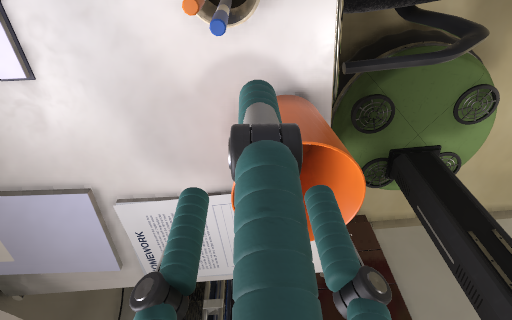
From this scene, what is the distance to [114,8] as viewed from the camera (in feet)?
1.193

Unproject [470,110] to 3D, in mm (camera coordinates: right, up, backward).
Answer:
(683, 158, -1002)

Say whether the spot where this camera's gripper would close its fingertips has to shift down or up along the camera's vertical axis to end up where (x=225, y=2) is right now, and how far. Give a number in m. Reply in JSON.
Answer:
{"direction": "up", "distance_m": 0.162}

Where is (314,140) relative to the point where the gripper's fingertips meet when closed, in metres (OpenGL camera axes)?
(0.055, 0.028, -0.170)

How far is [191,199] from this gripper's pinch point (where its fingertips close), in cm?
3.1

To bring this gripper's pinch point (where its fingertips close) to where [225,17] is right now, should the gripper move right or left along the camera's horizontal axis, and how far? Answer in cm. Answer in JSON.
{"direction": "left", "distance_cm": 2.5}

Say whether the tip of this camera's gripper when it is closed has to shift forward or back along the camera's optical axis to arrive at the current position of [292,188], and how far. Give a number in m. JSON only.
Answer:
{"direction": "back", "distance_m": 0.071}

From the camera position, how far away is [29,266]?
603mm

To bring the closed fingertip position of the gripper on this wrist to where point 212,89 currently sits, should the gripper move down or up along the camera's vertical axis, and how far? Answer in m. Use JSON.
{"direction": "up", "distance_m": 0.104}

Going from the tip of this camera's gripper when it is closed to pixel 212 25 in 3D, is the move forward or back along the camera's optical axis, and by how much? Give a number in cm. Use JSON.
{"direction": "forward", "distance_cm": 10.9}

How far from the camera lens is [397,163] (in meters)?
1.062

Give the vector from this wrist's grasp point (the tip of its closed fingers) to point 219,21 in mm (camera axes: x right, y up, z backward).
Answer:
(-29, 114, -108)

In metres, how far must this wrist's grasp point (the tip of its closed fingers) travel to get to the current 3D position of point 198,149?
0.358

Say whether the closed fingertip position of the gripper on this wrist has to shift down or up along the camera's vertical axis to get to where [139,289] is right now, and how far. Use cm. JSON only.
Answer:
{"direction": "down", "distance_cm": 3.4}

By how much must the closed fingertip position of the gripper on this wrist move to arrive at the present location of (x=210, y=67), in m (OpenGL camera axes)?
(-0.060, 0.129, -0.275)

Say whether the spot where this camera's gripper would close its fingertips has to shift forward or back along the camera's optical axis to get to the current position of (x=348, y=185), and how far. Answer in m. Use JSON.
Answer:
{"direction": "forward", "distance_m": 0.240}

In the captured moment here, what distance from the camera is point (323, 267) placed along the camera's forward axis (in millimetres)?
117

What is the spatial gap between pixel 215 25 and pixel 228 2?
91 mm
